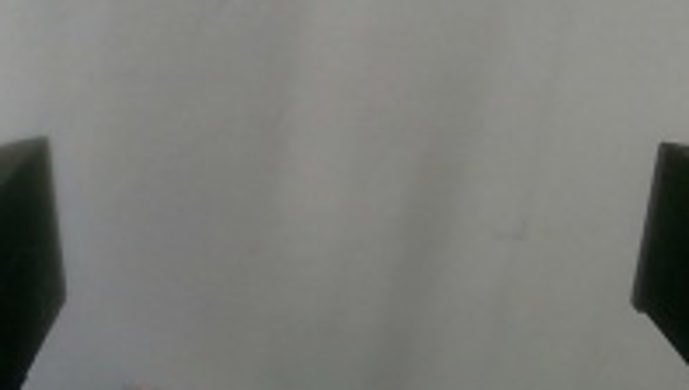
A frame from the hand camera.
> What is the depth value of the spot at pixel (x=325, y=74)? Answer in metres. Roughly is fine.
0.17
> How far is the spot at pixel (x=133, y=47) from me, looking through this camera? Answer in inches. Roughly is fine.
7
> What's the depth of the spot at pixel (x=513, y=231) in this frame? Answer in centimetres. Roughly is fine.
18
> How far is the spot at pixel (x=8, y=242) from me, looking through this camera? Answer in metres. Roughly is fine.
0.09
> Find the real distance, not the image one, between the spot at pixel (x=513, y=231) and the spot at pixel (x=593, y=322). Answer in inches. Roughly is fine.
1
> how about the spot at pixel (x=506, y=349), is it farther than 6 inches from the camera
yes
